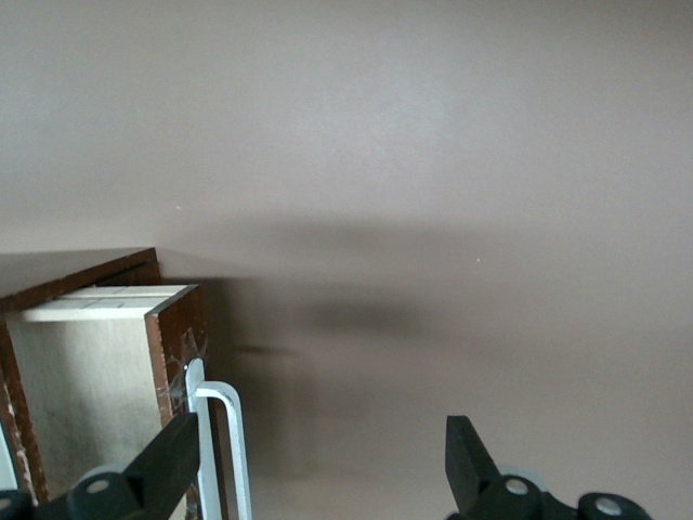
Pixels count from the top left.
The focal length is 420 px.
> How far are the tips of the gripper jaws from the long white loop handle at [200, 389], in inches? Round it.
roughly 8 inches
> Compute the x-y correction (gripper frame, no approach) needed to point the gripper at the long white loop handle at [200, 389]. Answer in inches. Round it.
4 inches to the left / 3 inches down
